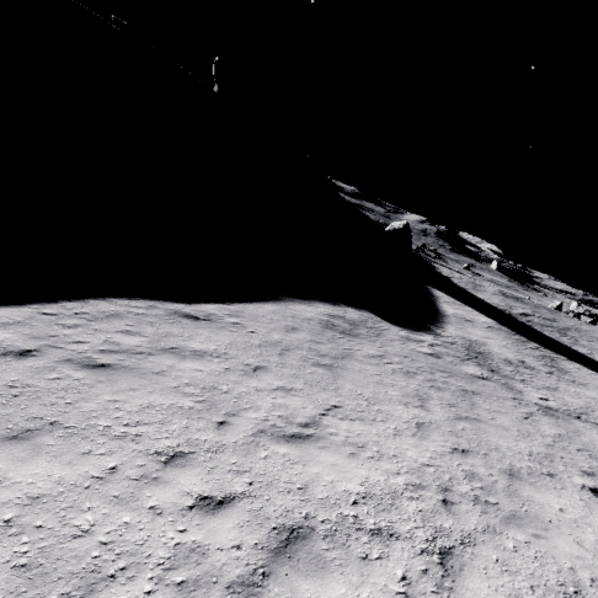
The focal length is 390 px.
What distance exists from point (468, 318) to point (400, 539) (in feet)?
90.5

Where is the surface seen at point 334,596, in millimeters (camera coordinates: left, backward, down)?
(-402, -4188, 3408)

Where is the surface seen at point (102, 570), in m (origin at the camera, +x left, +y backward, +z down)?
(2.05, -3.87, 2.85)

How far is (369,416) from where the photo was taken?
8.94m

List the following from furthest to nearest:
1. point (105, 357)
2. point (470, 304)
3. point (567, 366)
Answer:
point (470, 304)
point (567, 366)
point (105, 357)

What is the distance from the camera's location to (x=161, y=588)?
3.83 meters

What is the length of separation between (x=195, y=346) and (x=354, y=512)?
593 cm

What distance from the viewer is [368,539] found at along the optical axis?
517 cm

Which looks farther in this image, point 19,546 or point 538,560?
point 538,560

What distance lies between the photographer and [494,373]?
680 inches

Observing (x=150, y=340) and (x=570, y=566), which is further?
(x=150, y=340)

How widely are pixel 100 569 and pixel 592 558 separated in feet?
24.3

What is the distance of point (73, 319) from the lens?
9599mm

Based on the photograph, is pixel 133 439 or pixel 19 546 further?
pixel 133 439

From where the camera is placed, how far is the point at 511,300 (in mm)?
41436

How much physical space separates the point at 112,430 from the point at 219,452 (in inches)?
68.8

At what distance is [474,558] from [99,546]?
16.3 feet

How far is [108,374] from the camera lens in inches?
303

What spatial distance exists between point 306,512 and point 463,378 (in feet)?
36.3

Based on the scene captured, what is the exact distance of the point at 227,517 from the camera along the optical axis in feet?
16.3

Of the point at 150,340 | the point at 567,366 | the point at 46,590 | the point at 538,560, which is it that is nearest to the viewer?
the point at 46,590

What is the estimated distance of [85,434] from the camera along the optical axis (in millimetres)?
5915

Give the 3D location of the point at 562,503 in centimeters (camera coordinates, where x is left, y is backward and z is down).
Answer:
(-534, -756, 418)
